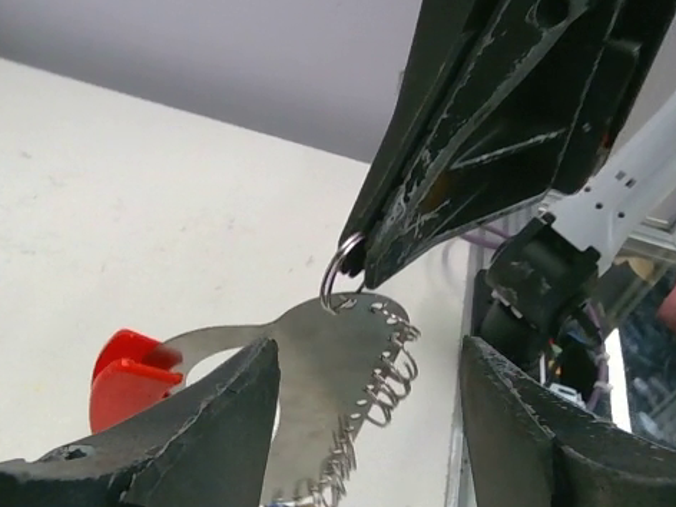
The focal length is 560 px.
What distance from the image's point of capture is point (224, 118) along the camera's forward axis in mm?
796

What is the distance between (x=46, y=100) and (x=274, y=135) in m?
0.280

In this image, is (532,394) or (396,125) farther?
(396,125)

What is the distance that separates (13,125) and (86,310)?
295mm

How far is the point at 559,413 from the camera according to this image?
0.089m

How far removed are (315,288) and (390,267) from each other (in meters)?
0.416

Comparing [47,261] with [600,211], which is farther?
[47,261]

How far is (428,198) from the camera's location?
148 millimetres

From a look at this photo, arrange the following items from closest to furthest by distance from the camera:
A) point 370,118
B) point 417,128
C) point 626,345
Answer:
point 417,128
point 626,345
point 370,118

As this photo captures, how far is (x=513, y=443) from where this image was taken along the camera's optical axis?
8.9 centimetres

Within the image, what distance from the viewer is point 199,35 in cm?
72.6

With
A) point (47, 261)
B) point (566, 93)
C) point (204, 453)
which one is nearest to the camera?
point (204, 453)

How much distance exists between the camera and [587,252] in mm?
436

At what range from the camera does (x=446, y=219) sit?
0.164 metres

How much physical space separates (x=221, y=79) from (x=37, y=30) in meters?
0.257

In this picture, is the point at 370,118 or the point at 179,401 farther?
the point at 370,118

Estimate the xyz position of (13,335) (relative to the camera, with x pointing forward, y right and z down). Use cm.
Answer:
(46.9, -26.5, 6.8)

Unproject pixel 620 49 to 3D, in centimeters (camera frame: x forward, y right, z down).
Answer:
(15.4, 7.9, -5.7)

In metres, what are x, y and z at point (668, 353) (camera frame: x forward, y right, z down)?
(0.583, 0.360, 0.108)

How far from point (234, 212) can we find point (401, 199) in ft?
1.634

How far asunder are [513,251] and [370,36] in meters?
0.350

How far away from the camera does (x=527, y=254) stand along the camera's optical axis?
45.0 centimetres

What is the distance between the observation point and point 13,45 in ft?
2.646
